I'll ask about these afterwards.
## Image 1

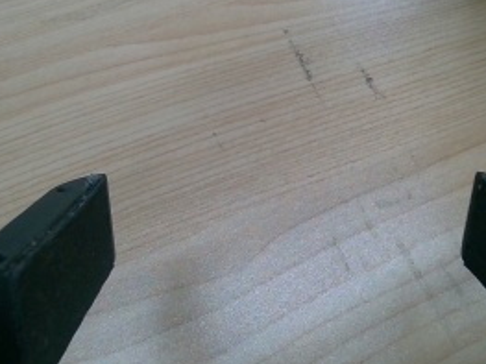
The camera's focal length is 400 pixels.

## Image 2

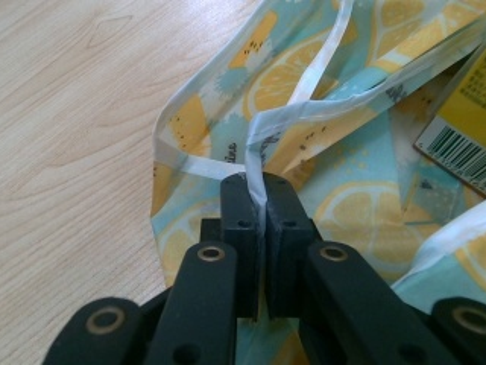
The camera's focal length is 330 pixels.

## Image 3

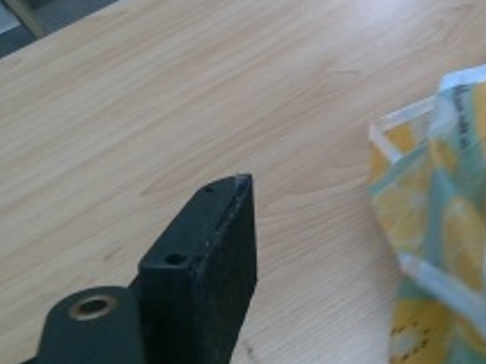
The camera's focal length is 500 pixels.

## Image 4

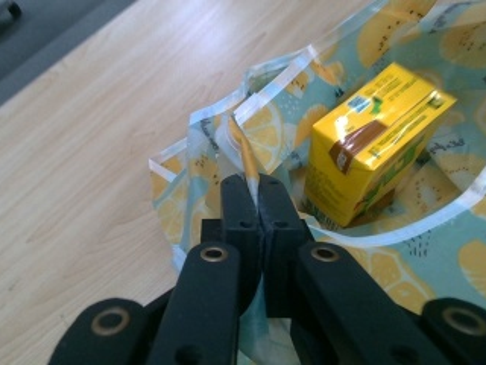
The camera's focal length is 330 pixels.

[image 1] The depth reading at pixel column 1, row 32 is 18.7 cm.
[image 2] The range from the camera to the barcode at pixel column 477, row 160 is 11.5 cm.
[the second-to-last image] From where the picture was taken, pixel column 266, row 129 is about 31.4 cm away.
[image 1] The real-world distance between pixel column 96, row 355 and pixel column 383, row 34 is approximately 15.9 cm.
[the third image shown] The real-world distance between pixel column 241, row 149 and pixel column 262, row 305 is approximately 10.0 cm.
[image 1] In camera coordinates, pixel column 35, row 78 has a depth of 17.3 cm.
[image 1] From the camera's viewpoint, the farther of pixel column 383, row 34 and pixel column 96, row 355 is pixel column 383, row 34.
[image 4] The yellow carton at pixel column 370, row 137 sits 17.3 cm from the camera.
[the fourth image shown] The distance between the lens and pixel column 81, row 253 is 27.5 cm.
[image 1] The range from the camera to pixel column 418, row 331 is 11.7 cm.
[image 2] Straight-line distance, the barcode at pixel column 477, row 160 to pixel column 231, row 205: 8.7 cm.
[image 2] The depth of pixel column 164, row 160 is 12.6 cm.
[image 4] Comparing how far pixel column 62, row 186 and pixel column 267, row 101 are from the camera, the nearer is pixel column 267, row 101.
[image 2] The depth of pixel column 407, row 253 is 10.1 cm.
